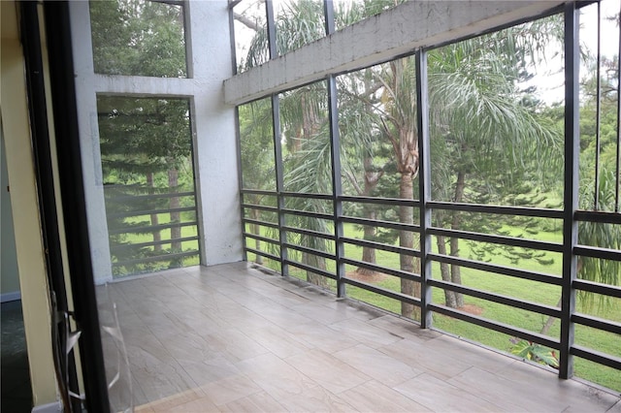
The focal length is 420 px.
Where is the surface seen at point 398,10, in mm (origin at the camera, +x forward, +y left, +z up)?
(2547, -533, 1192)

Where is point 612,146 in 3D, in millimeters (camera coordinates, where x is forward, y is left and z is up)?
(1943, -1399, 276)

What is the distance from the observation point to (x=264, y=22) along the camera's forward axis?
4266 millimetres

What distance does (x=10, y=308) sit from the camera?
3.63 meters

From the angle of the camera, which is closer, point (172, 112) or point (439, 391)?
point (439, 391)

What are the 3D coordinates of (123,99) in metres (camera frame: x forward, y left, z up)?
(1.07, 0.48, 0.27)

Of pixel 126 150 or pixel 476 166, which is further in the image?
pixel 476 166

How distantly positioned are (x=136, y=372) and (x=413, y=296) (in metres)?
1.92

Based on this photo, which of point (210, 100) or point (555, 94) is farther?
point (210, 100)

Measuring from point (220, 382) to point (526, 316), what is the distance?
6.26ft

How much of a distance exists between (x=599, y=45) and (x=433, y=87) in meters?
1.15

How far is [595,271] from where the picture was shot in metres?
2.04

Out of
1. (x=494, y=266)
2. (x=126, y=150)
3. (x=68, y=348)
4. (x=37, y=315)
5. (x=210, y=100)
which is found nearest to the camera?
(x=68, y=348)

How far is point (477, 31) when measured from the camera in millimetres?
2295

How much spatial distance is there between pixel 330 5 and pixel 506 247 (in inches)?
87.4

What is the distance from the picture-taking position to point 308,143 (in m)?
4.13

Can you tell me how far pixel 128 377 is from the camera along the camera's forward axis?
70 centimetres

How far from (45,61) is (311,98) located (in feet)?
12.1

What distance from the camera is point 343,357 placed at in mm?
2391

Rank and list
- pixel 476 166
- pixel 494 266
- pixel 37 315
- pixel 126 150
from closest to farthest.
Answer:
pixel 126 150 → pixel 37 315 → pixel 494 266 → pixel 476 166

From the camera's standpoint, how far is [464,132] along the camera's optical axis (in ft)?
10.2

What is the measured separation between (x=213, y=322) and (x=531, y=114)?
8.35 ft

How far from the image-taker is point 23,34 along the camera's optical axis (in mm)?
589
